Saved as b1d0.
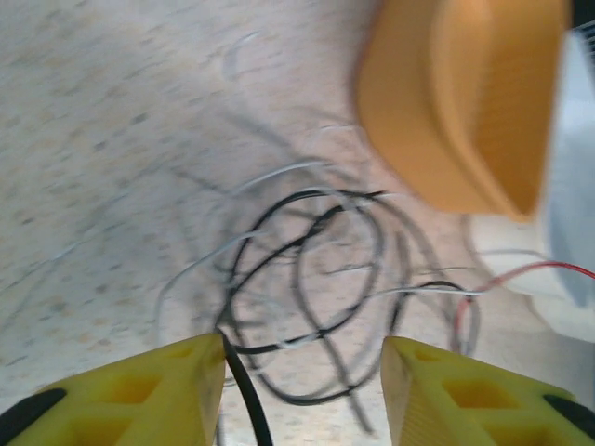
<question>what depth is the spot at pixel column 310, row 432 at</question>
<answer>~19.6 centimetres</answer>
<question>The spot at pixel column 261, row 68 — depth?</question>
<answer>~18.3 centimetres</answer>
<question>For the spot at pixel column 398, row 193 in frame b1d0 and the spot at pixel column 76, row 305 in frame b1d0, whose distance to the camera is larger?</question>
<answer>the spot at pixel column 398, row 193 in frame b1d0</answer>
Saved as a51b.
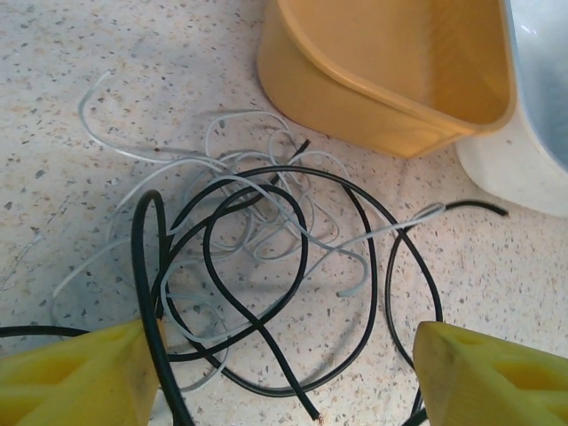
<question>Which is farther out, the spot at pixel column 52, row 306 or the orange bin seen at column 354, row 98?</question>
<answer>the orange bin seen at column 354, row 98</answer>
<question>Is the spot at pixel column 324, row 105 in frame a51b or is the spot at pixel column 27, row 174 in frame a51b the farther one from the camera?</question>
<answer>the spot at pixel column 324, row 105 in frame a51b</answer>
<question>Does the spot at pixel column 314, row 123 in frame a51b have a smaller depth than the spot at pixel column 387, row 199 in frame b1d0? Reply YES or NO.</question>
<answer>YES</answer>
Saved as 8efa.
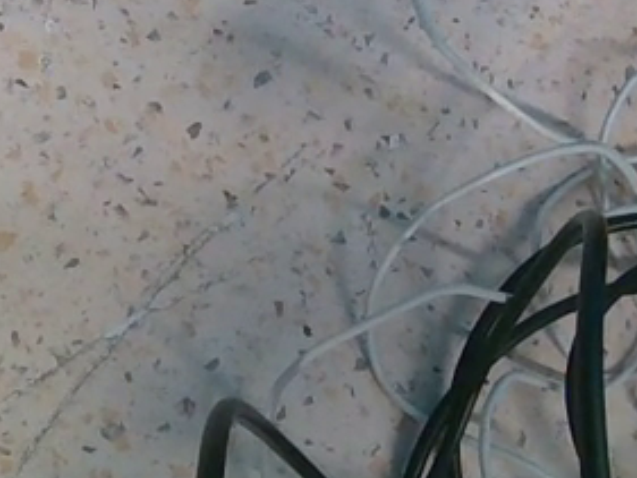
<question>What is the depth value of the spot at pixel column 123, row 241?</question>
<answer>~16.4 centimetres</answer>
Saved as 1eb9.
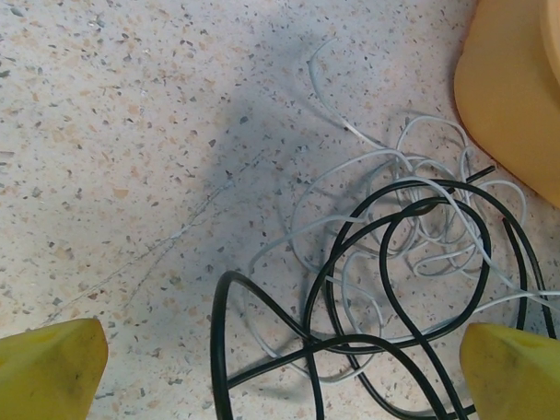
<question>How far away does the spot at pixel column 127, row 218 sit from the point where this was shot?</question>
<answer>~13.7 centimetres</answer>
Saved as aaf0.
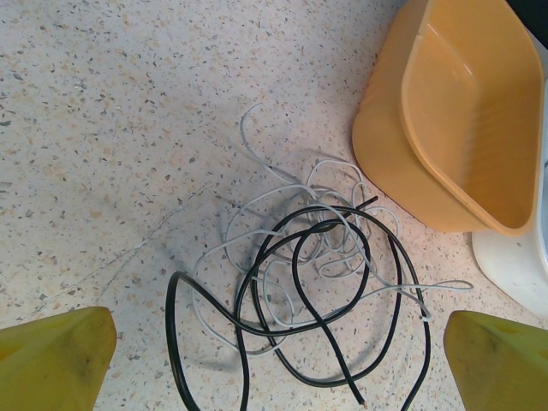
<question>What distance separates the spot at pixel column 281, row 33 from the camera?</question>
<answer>~25.9 centimetres</answer>
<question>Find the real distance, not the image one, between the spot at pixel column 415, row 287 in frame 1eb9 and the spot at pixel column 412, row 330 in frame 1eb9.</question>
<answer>~3.6 centimetres</answer>
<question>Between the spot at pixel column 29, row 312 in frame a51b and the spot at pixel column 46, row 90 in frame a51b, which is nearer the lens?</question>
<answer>the spot at pixel column 29, row 312 in frame a51b</answer>
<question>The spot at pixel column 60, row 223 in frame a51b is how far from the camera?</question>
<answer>~15.6 centimetres</answer>
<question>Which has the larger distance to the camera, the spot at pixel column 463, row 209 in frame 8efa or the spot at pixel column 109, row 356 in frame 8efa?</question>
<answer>the spot at pixel column 463, row 209 in frame 8efa</answer>
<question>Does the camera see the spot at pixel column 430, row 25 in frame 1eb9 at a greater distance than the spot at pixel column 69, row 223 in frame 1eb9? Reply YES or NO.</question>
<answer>YES</answer>
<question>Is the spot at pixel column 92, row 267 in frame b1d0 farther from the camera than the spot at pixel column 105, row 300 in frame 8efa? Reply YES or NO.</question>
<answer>NO</answer>
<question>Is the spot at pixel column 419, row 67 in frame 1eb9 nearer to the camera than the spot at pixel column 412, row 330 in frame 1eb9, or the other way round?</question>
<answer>the spot at pixel column 412, row 330 in frame 1eb9</answer>
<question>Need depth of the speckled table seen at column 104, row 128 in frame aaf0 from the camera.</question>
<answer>~18.0 centimetres</answer>
